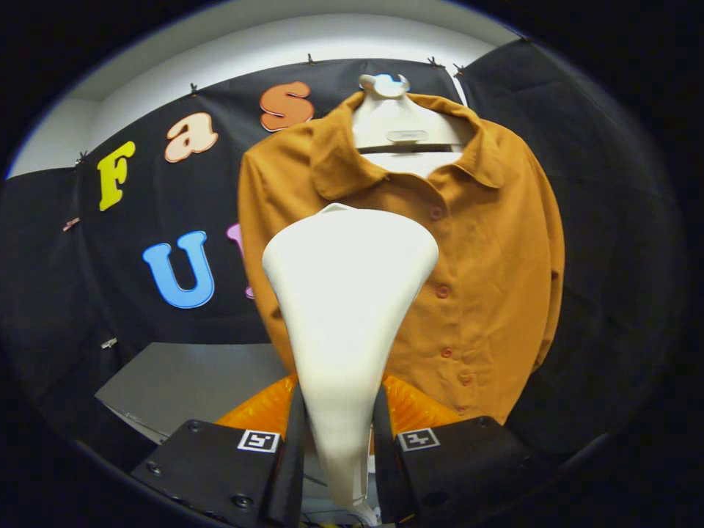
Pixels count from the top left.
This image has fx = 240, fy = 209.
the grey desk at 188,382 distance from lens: 32.3 cm.
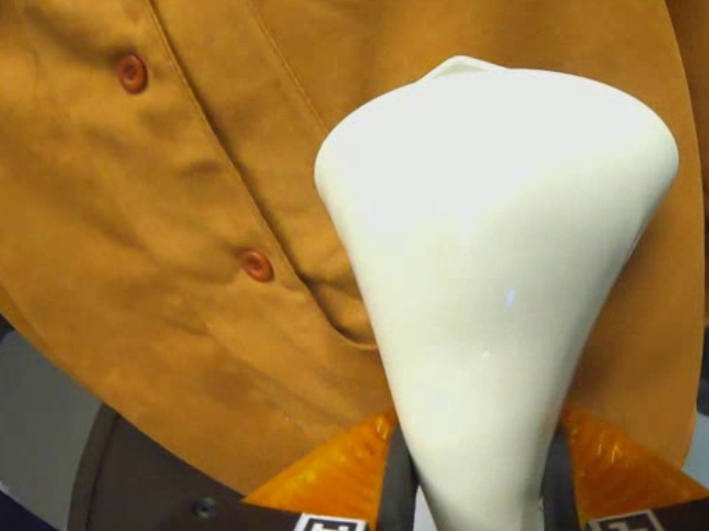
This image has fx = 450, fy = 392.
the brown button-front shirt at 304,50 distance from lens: 13.9 cm.
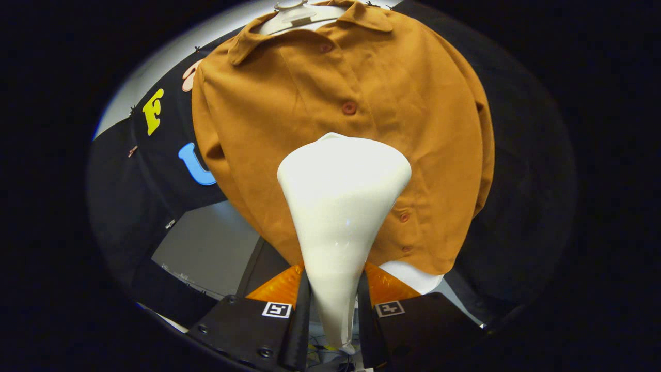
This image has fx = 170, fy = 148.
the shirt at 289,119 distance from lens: 16.4 cm.
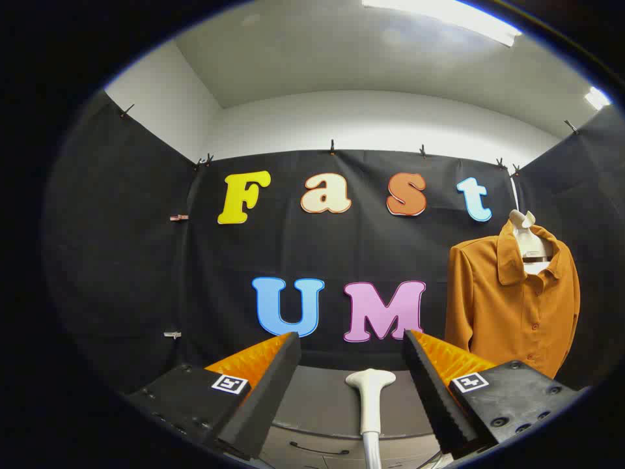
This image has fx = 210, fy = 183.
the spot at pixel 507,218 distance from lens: 81.0 cm.
